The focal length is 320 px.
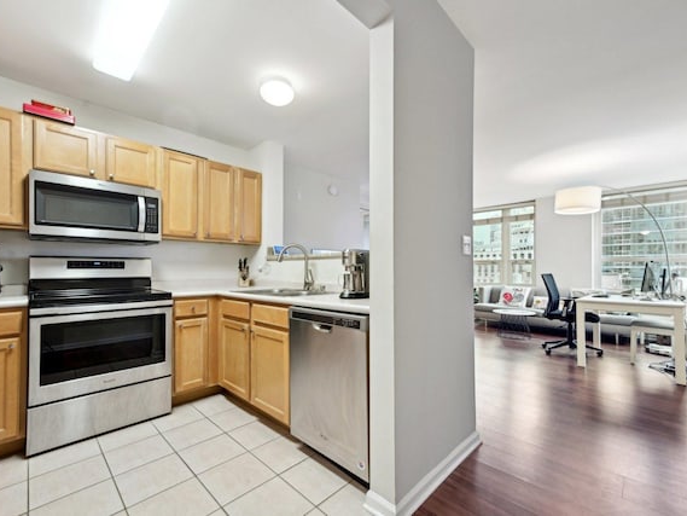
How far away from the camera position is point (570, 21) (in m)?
1.83

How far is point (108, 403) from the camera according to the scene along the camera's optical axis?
1986 millimetres

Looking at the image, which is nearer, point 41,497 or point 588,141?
point 41,497

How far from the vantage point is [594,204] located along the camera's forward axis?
4.32 metres

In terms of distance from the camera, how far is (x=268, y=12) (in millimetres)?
1730

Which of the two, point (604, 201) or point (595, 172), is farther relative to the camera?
point (604, 201)

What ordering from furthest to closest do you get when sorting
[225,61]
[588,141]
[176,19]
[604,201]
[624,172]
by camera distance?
[604,201] → [624,172] → [588,141] → [225,61] → [176,19]

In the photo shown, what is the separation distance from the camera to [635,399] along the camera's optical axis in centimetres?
268

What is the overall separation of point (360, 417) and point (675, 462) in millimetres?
1767

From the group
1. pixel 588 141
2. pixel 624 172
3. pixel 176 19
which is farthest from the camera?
pixel 624 172

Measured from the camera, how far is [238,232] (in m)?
3.20

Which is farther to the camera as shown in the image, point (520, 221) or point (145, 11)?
point (520, 221)

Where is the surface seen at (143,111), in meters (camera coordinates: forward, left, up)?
(2.72, 1.72, 1.25)

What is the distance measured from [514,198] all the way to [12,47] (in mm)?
6826

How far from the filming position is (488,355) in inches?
157

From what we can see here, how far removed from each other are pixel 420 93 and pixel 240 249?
8.36ft

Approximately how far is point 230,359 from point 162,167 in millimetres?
1677

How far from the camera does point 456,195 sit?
1.87 meters

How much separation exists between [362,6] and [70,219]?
2.25m

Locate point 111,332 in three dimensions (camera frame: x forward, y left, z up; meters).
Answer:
(2.05, 1.51, -0.49)

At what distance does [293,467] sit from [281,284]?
1.69 meters

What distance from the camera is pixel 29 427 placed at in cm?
172

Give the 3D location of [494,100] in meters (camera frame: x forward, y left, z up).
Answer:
(2.71, -1.23, 1.28)
